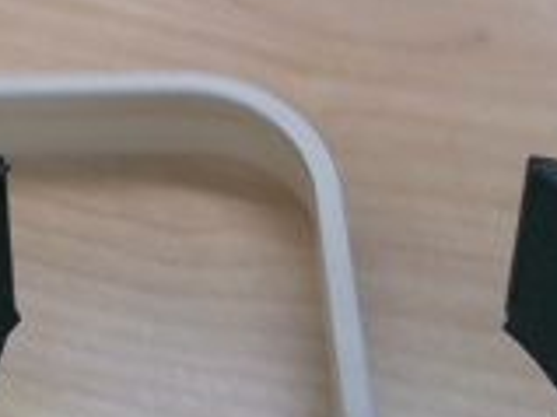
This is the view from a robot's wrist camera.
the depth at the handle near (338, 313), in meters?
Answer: About 0.175 meters.
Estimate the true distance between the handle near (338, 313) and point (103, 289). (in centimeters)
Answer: About 6.1 centimeters apart.
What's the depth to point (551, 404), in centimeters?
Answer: Roughly 18.6 centimeters.
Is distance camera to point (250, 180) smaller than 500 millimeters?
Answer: Yes.
